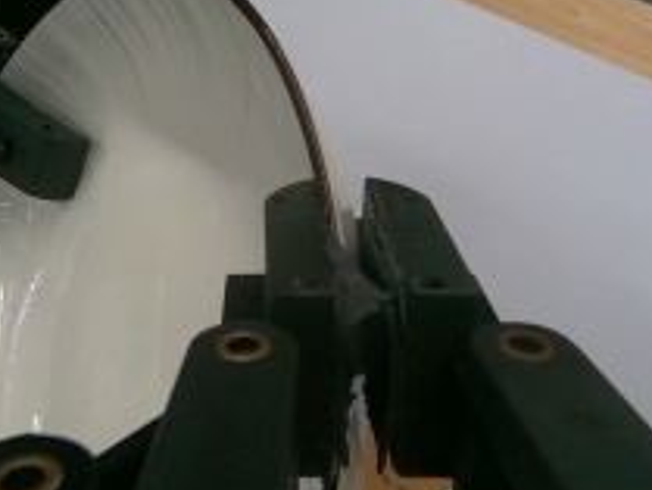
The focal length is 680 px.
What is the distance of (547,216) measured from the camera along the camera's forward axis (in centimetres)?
36.9

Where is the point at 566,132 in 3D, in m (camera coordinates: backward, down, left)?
(-0.406, -0.067, -0.142)

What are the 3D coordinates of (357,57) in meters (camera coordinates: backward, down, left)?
(-0.488, -0.137, -0.022)

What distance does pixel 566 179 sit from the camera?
384 mm

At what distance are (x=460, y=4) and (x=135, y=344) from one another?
420 millimetres

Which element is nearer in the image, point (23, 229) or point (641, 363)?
point (23, 229)

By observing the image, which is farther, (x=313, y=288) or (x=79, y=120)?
(x=79, y=120)

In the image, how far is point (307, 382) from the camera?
0.076 meters

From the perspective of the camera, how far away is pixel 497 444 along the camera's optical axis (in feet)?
0.209

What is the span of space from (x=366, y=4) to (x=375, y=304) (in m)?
0.490

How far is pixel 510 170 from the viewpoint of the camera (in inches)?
15.51

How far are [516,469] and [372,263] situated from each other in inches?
1.49

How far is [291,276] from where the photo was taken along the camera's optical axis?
79mm

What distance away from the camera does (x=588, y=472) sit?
0.054 m

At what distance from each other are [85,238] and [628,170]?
11.96 inches

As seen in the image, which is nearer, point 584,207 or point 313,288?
point 313,288

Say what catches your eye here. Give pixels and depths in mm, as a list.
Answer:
- plate [123, 213]: 187 mm

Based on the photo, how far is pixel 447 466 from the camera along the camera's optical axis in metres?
0.080
